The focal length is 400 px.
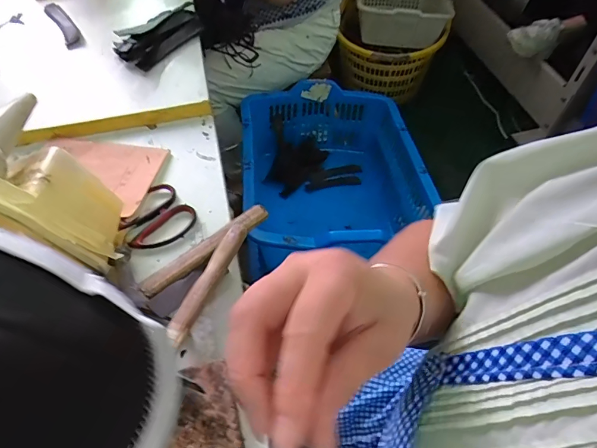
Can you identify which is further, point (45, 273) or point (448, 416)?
point (448, 416)

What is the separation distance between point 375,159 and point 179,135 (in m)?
0.62

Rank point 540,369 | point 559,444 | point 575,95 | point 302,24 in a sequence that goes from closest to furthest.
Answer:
1. point 559,444
2. point 540,369
3. point 302,24
4. point 575,95

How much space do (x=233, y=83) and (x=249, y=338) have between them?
97.8 centimetres

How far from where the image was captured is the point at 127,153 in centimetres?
62.2

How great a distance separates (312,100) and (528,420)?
97.8cm

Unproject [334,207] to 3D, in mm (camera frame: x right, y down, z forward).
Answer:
(93, -43, 1053)

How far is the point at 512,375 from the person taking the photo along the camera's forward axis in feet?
0.78

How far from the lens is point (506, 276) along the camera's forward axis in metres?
0.26

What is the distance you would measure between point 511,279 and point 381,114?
89.2 centimetres

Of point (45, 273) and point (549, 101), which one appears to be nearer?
point (45, 273)

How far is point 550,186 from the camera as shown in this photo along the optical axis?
25.5cm

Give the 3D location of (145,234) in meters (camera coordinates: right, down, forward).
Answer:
(-0.207, 0.015, 0.545)

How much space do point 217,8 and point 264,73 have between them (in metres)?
0.19

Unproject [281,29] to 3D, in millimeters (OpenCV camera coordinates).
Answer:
(-43, -500, 1035)

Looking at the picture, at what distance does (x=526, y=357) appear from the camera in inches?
9.22

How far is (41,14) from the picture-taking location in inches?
31.09

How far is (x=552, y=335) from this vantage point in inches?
8.90

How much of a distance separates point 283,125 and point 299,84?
0.400ft

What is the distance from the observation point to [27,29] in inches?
30.23

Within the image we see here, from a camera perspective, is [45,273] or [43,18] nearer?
[45,273]

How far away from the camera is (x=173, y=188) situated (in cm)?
59.0

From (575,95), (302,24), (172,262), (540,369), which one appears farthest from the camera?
(575,95)
